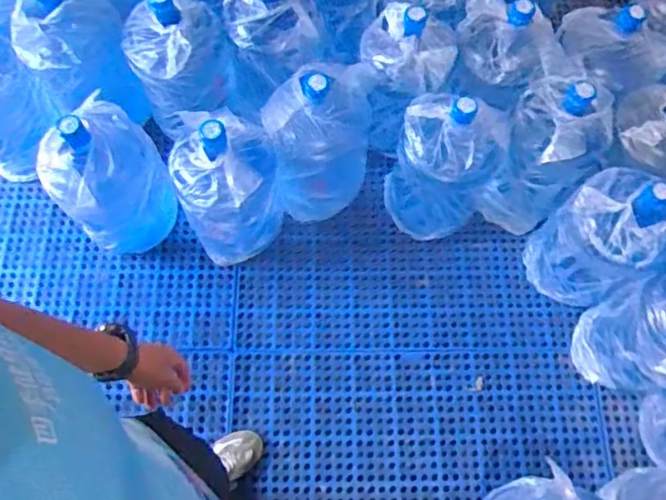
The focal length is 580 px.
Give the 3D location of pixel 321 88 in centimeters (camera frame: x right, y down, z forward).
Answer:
(-2.7, -37.5, 134.6)

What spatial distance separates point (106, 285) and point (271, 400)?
0.601 m

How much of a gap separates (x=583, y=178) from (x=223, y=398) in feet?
3.668

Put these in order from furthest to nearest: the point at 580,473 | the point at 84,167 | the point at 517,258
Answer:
the point at 517,258 > the point at 580,473 > the point at 84,167

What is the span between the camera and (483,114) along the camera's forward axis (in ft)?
4.567

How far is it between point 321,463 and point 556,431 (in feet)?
2.085

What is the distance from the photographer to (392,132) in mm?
1653

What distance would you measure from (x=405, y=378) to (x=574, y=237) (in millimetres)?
583

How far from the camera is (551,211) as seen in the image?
161.5 centimetres

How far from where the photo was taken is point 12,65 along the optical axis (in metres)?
1.486

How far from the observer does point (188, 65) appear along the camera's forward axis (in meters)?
1.530

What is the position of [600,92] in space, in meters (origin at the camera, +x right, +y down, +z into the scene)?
(0.644, -0.379, 1.394)

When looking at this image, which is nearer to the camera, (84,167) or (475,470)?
(84,167)

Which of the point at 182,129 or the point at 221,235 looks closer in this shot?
the point at 221,235

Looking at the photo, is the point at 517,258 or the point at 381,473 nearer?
the point at 381,473

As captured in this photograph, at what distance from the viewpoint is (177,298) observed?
1.699m

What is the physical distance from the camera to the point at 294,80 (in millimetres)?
1392

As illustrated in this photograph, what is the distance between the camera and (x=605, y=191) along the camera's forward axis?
1.347 metres

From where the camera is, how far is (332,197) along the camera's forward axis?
64.91 inches

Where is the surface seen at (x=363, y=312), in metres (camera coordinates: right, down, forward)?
(0.089, 0.180, 1.682)

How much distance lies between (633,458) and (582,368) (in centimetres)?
25.2

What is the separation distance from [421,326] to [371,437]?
340mm

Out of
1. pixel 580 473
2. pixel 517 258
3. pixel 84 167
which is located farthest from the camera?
pixel 517 258
